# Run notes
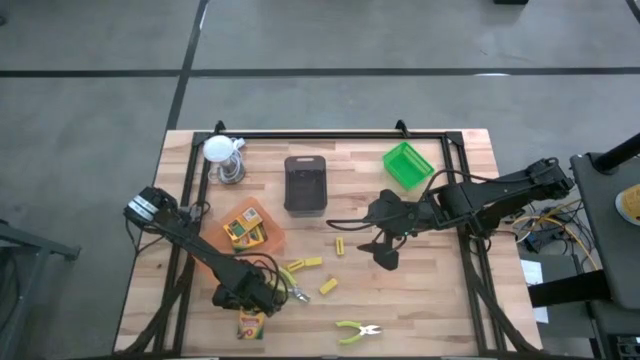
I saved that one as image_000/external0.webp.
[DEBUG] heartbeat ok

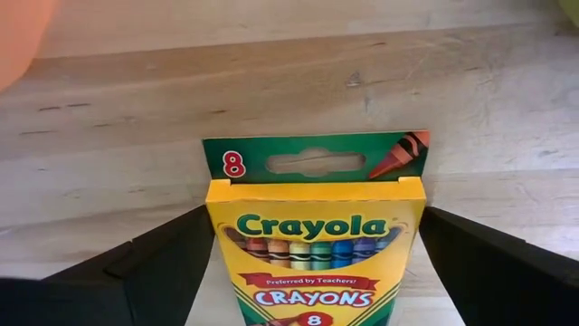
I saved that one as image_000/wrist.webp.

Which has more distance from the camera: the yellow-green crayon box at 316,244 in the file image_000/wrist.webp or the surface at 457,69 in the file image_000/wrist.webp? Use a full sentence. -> From the camera's viewpoint, the farther of the surface at 457,69 in the file image_000/wrist.webp and the yellow-green crayon box at 316,244 in the file image_000/wrist.webp is the yellow-green crayon box at 316,244 in the file image_000/wrist.webp.
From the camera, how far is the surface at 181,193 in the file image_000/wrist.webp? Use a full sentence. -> The camera sees the surface at 181,193 in the file image_000/wrist.webp at a depth of 4.1 in.
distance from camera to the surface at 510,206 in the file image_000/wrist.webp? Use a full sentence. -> Along the camera's viewing axis, the surface at 510,206 in the file image_000/wrist.webp is 4.1 in out.
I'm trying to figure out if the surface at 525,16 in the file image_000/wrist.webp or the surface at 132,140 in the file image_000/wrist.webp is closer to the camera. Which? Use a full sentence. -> Comparing the surface at 525,16 in the file image_000/wrist.webp and the surface at 132,140 in the file image_000/wrist.webp, the smaller distance from the camera belongs to the surface at 525,16 in the file image_000/wrist.webp.
